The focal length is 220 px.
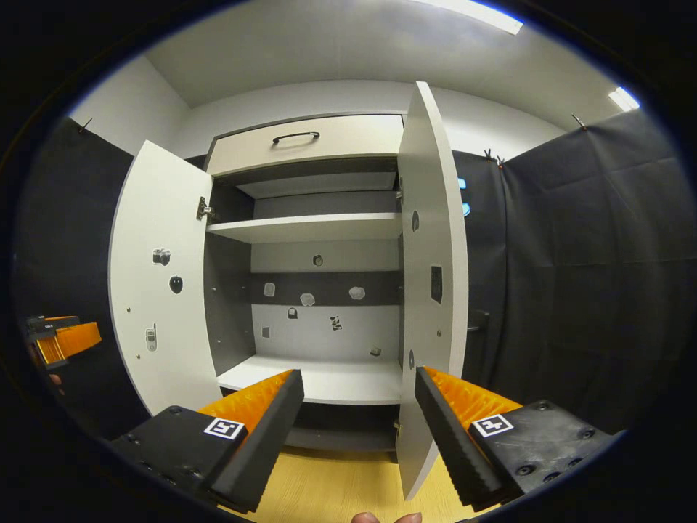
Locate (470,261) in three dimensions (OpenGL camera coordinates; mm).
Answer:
(473, 11, -759)

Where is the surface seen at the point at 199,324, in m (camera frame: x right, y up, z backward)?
(-0.355, -0.157, -0.402)

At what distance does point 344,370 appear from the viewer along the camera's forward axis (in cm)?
54.8

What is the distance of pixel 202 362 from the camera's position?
37.6cm

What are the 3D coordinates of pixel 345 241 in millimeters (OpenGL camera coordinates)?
(-8, 67, -652)

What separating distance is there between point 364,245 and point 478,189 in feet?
1.96

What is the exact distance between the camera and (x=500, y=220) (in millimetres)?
741

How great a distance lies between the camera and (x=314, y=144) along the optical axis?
421 mm

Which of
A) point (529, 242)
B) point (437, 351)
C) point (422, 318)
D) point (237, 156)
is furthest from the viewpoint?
point (529, 242)

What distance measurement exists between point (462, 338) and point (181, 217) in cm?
54.1

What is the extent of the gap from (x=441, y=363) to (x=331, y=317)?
50.4cm

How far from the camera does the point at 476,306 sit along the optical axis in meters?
0.75

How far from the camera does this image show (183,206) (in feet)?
1.18

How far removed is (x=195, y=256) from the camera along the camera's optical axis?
0.41 m

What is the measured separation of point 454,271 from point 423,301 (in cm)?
11.1

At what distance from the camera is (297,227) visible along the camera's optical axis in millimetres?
489

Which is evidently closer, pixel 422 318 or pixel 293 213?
pixel 422 318

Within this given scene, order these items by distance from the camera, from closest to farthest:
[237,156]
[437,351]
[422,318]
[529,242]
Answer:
[437,351] → [422,318] → [237,156] → [529,242]

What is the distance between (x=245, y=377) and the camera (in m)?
0.46

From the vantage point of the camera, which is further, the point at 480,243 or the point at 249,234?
the point at 480,243

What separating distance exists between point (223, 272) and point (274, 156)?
1.208ft

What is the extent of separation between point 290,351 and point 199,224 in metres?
0.52

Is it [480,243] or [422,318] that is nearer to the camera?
[422,318]
